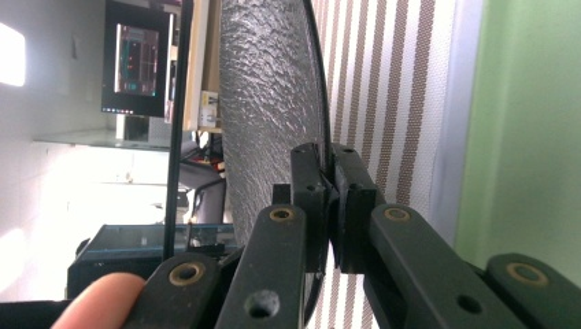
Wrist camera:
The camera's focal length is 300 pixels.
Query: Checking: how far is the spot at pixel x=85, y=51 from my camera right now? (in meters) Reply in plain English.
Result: Maybe 4.26 m.
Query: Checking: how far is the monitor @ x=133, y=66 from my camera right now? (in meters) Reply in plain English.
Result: Maybe 1.70 m.
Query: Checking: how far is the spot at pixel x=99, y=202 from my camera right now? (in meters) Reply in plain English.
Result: Maybe 4.24 m.
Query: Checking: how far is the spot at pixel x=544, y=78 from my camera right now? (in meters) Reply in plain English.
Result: Maybe 0.12 m.
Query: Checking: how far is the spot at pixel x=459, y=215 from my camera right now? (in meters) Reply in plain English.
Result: Maybe 0.14 m.
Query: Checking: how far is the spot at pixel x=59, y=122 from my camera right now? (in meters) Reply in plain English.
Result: Maybe 4.08 m.
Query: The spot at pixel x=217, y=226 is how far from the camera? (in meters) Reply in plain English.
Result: It's about 1.97 m away.
